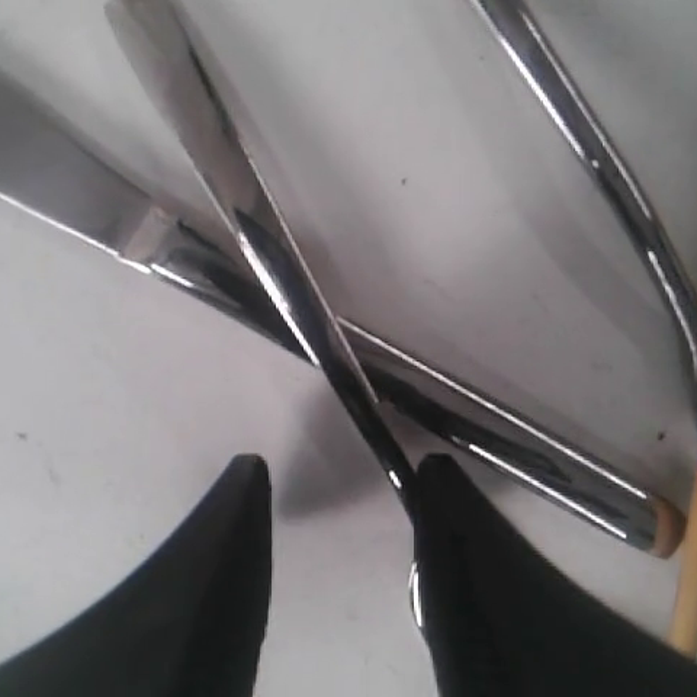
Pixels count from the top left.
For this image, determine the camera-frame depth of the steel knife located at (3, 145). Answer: Roughly 0.118 metres
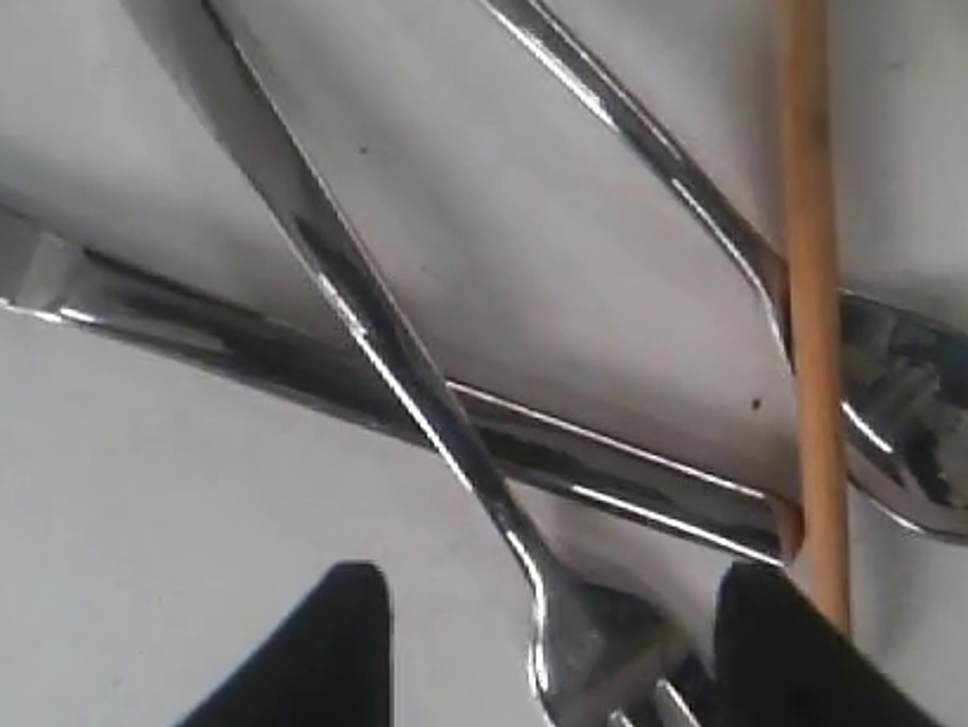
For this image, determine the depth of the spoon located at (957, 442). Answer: Roughly 0.154 metres
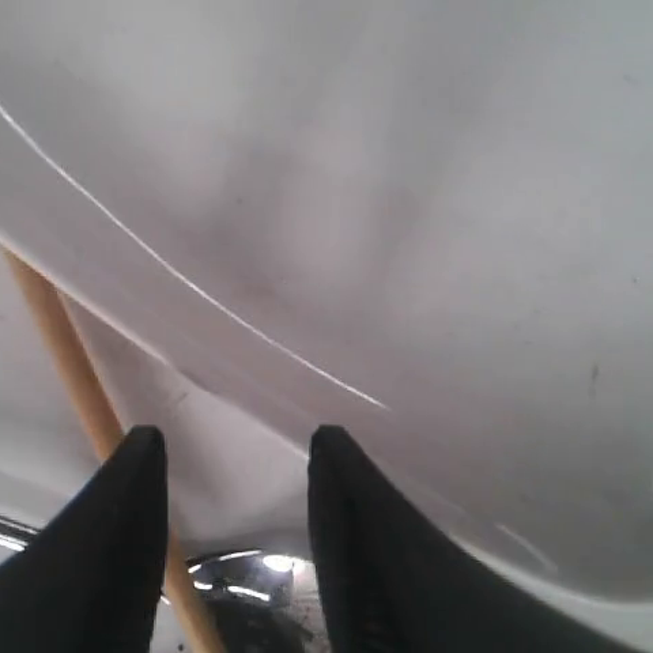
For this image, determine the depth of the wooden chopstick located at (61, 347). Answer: Roughly 0.148 metres
